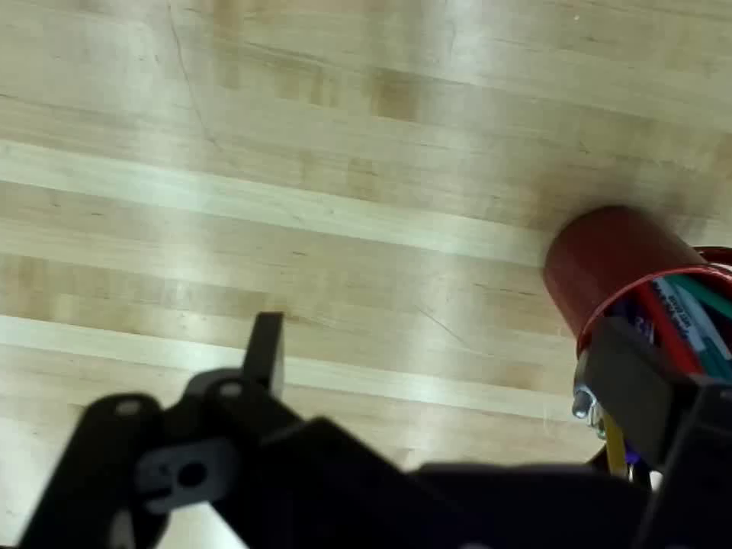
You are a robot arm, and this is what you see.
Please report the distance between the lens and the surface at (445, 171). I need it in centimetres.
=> Maybe 34.1 centimetres.
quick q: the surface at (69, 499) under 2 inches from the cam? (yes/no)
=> No.
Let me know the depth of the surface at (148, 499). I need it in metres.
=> It's about 0.104 metres away.
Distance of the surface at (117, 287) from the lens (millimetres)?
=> I'd say 374 millimetres.
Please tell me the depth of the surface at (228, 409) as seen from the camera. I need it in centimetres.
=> The surface at (228, 409) sits about 10.5 centimetres away.
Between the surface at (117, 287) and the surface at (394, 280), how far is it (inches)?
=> I'd say 7.4 inches.
